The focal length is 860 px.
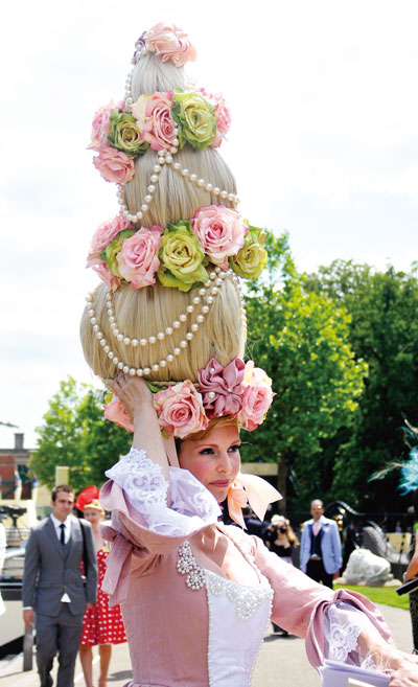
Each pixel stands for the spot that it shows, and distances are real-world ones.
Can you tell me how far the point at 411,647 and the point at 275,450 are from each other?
20.2m

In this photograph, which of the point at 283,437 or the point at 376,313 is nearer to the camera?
the point at 283,437

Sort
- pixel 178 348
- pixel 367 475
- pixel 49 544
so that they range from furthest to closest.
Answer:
pixel 367 475 → pixel 49 544 → pixel 178 348

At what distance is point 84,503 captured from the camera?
1001 cm

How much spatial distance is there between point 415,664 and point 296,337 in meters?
27.7

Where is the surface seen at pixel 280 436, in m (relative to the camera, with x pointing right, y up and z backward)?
(2.57, -3.34, -30.73)

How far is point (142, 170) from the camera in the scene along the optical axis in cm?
317

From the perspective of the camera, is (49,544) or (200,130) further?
(49,544)

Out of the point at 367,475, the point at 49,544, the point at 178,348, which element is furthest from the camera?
the point at 367,475

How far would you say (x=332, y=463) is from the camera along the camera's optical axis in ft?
132

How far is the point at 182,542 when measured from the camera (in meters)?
2.65

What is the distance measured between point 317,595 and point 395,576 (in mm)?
17796

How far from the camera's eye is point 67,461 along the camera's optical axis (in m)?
67.9

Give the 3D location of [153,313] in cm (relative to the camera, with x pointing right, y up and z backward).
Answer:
(-20, 11, -302)

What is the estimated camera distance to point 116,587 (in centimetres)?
261

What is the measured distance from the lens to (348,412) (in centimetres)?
3231

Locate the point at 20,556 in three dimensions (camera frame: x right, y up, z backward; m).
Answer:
(-2.89, -3.26, -13.09)

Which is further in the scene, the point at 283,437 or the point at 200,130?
the point at 283,437

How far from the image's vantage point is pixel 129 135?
3.20m

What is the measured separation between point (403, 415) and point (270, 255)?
8.97m

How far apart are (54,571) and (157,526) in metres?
5.81

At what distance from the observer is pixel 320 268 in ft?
146

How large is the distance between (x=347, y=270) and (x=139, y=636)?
42226mm
